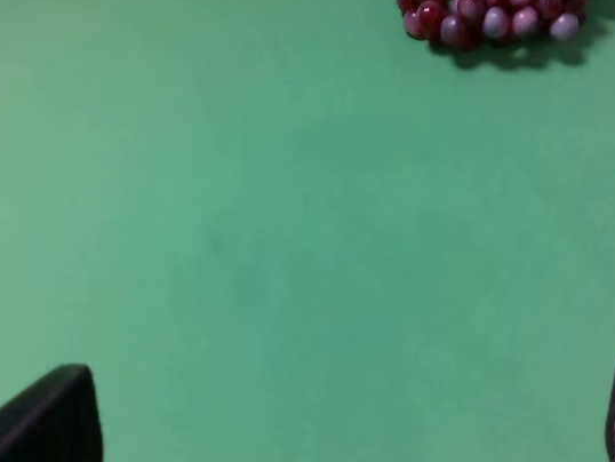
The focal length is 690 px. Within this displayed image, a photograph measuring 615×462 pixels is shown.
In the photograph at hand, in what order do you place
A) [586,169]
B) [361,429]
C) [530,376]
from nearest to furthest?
[530,376], [361,429], [586,169]

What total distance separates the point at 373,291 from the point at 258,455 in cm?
10.0

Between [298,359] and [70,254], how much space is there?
0.445 feet

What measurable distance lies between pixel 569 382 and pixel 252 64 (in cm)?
38.4

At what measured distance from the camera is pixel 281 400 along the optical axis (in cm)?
31.7

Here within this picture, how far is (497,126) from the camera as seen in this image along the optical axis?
16.60 inches

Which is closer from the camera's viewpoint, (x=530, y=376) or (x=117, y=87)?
(x=530, y=376)

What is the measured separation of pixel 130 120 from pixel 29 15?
0.13 m

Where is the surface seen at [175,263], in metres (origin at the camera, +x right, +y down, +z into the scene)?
(-0.069, 0.017, 0.365)

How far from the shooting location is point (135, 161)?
1.339 ft

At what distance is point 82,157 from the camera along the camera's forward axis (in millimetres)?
410

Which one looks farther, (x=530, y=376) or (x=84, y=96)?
(x=84, y=96)

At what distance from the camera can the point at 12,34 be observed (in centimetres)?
47.6

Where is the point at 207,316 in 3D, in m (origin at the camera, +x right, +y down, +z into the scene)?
(-0.050, 0.042, 0.345)

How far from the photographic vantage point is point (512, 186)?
15.49 inches

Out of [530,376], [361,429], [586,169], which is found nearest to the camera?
[530,376]

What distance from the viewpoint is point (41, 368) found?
0.33 metres

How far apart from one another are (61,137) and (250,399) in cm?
20.6

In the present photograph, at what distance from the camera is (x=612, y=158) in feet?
1.33

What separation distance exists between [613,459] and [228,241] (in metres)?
0.30

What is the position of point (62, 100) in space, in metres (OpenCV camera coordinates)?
(-0.152, -0.081, 0.439)

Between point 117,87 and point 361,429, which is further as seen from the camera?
point 117,87

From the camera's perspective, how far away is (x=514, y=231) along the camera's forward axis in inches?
14.75
